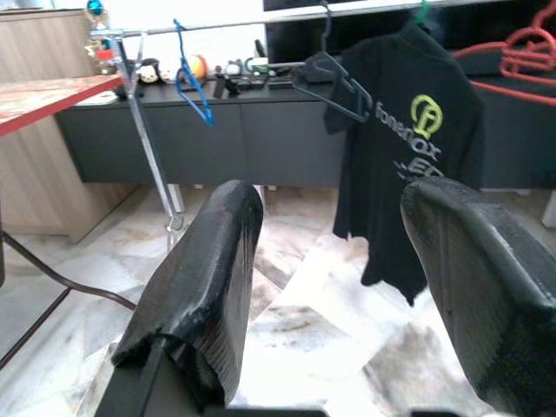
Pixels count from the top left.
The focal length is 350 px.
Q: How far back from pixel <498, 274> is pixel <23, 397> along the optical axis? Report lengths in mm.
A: 856
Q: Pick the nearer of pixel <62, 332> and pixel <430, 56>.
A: pixel <430, 56>
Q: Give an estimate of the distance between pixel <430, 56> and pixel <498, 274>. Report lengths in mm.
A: 634
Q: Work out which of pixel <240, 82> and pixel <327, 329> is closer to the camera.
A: pixel <327, 329>
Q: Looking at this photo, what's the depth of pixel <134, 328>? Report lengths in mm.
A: 63
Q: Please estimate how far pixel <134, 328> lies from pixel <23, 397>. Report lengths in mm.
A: 1173
